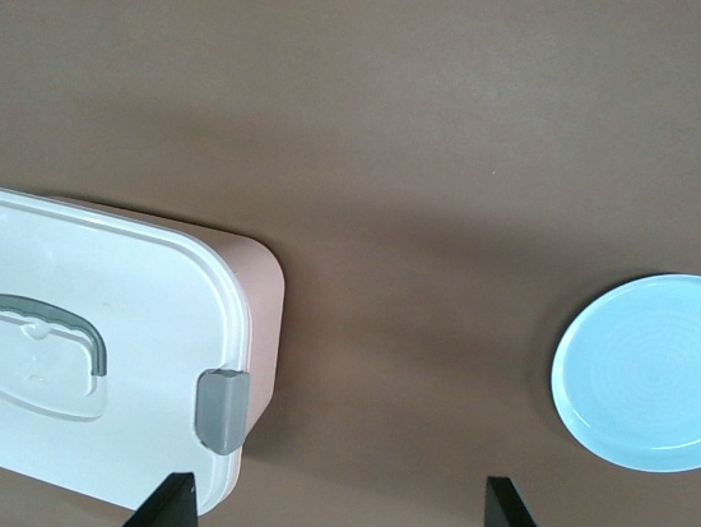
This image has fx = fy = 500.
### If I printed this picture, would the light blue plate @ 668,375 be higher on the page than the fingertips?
Yes.

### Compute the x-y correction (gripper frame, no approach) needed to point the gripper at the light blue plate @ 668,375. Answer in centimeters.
Shift 27.0 cm right and 3.1 cm down.

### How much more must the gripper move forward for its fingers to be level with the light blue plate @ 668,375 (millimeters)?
Looks like 265 mm.

